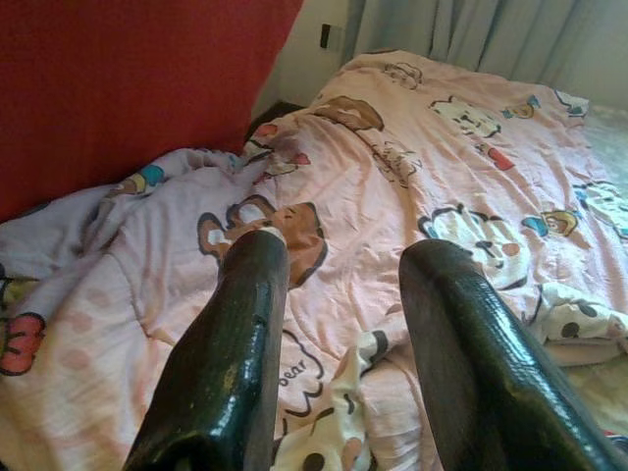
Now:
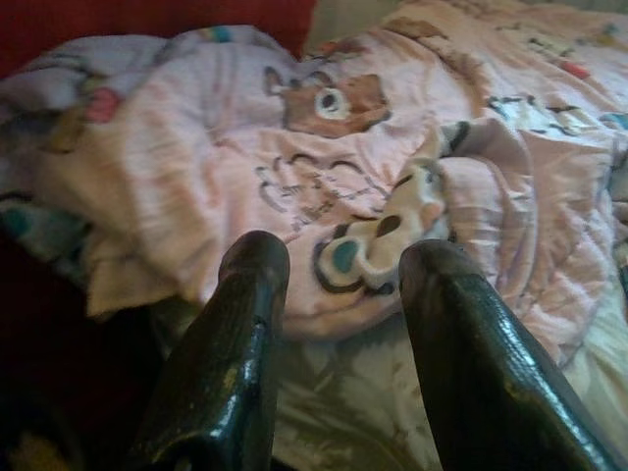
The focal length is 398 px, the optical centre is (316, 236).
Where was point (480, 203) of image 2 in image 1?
[398, 427]
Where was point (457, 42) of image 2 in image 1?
[394, 130]
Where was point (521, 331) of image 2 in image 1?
on the gripper
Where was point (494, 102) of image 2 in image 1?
[424, 224]
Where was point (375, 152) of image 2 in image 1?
[310, 310]
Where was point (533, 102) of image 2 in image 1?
[462, 211]
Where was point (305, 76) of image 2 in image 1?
[244, 198]
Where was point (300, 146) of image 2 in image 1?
hidden
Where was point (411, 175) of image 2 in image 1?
[334, 406]
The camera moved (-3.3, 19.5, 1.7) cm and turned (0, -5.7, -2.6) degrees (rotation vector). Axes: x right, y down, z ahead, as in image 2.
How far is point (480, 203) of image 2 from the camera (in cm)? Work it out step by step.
Same point in image 1: (398, 427)
Lens distortion: small
Without the rotation = (398, 427) rotated by (0, 5.7, 2.6) degrees = (431, 436)
Disparity in y = 436 - 203 = 233 px
Pixels from centre = 436 - 236 = 200 px
Depth = (focal length · move down - pixels from centre · move ahead) / disparity = (398 · 19.5 - 200 · 1.7) / 233 = (7761 - 340) / 233 = 7421 / 233 = 31.8 cm
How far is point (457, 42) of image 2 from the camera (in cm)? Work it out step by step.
Same point in image 1: (394, 130)
Lens distortion: small
Without the rotation = (394, 130) rotated by (0, 5.7, 2.6) degrees = (441, 132)
Disparity in y = 132 - 42 = 90 px
Pixels from centre = 132 - 236 = -104 px
Depth = (focal length · move down - pixels from centre · move ahead) / disparity = (398 · 19.5 - (-104) · 1.7) / 90 = (7761 - (-176.8)) / 90 = 7937.8 / 90 = 88.2 cm
